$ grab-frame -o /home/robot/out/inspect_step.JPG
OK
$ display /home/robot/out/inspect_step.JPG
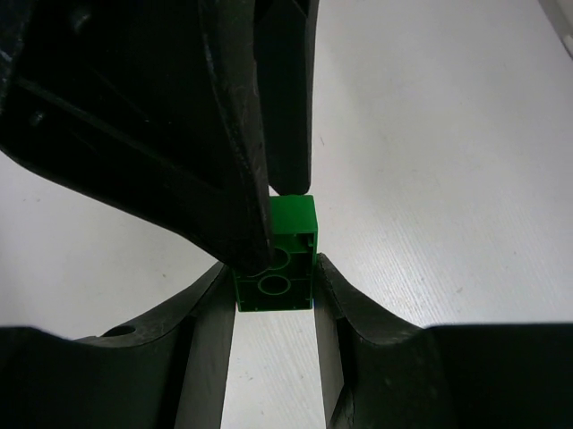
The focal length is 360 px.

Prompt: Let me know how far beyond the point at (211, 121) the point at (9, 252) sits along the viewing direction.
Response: The gap is 29.8 centimetres.

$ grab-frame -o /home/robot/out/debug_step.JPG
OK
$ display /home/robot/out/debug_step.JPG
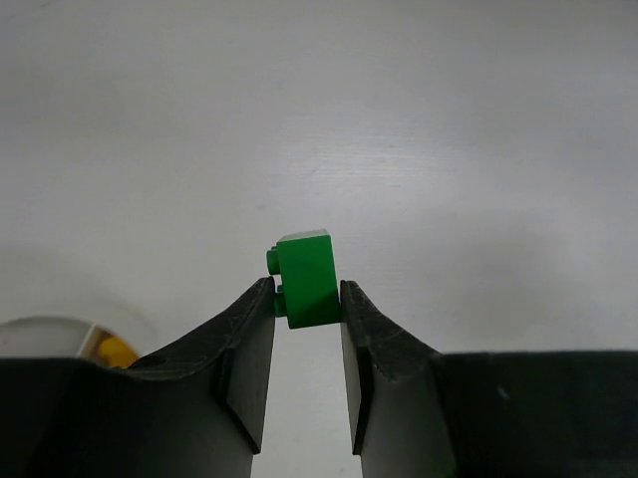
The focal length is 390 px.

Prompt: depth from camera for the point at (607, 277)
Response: Depth: 52.3 centimetres.

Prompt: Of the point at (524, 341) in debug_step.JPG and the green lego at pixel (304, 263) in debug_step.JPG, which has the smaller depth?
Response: Looks like the green lego at pixel (304, 263) in debug_step.JPG.

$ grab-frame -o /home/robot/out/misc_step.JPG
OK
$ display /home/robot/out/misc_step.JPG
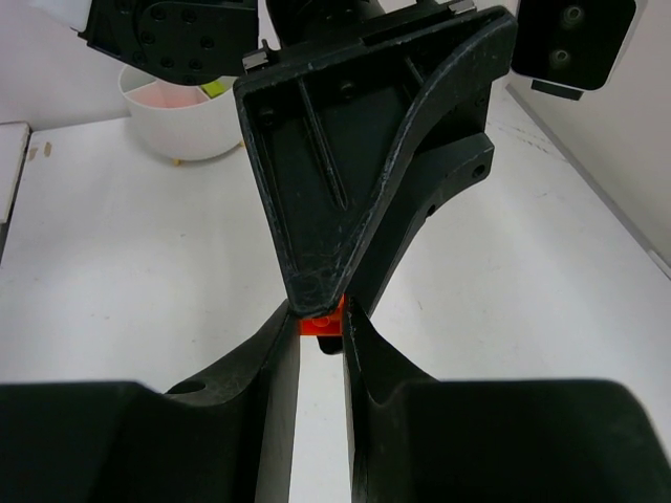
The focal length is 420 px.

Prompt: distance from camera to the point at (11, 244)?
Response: The camera is 46.0 centimetres from the point at (11, 244).

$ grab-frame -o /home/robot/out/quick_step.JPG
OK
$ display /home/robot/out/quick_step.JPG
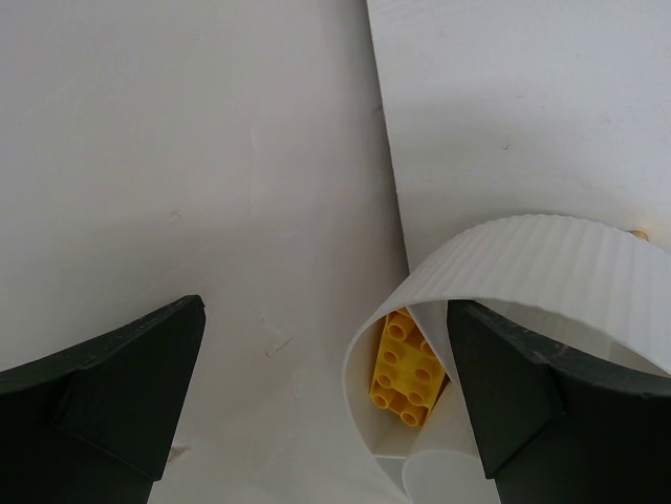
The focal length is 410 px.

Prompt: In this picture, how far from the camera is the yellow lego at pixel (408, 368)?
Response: 19.0 centimetres, roughly.

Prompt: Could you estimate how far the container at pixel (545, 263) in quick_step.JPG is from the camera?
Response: Roughly 13.3 centimetres from the viewpoint.

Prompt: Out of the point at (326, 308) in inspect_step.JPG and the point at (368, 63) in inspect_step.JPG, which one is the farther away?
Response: The point at (368, 63) in inspect_step.JPG is the farther one.

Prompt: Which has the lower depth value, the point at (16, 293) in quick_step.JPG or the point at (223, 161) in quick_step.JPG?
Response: The point at (16, 293) in quick_step.JPG, I think.

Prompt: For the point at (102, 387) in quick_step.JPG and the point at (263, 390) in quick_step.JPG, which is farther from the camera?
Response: The point at (263, 390) in quick_step.JPG, by depth.

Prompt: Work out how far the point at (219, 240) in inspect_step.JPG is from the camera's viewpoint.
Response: That's 10.6 centimetres.

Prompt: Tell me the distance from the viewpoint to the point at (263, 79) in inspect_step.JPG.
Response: The point at (263, 79) in inspect_step.JPG sits about 12.3 centimetres away.

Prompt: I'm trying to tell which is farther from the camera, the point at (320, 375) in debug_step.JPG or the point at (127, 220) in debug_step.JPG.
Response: I'd go with the point at (320, 375) in debug_step.JPG.

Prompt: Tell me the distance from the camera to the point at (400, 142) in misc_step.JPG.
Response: Close to 13.2 centimetres.

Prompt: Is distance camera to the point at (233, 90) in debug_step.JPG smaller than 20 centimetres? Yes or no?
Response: No.

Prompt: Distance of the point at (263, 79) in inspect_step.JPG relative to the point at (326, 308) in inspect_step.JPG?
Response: approx 8.0 centimetres

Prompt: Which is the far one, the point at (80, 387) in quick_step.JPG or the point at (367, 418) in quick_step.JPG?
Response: Looks like the point at (367, 418) in quick_step.JPG.

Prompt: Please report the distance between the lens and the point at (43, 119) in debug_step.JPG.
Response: Roughly 33.7 centimetres from the viewpoint.

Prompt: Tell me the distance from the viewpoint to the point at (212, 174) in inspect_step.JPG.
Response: About 8.9 centimetres.

